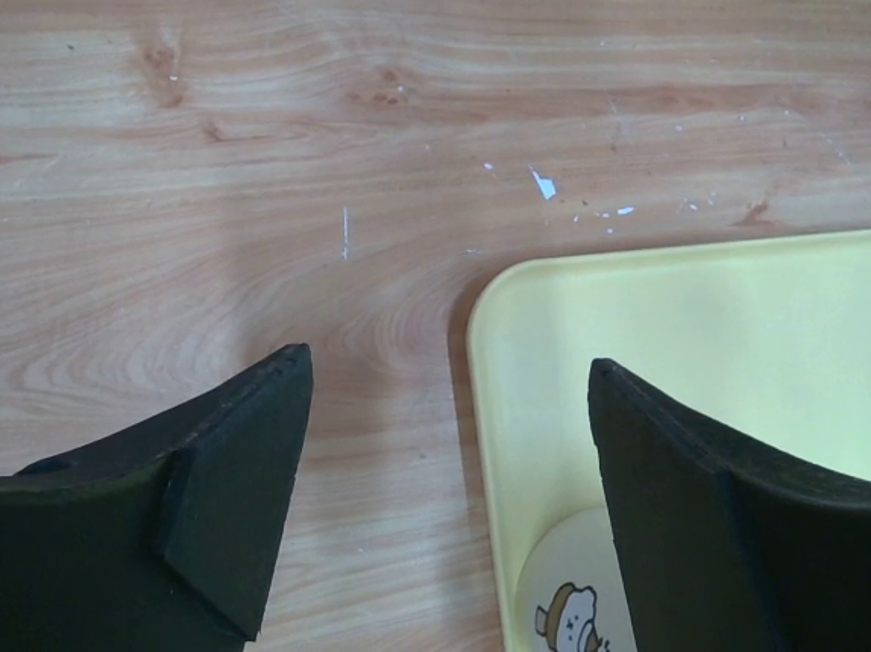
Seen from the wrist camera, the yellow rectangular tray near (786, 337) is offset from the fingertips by seventeen centimetres right.
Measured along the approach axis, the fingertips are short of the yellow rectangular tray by nine centimetres.
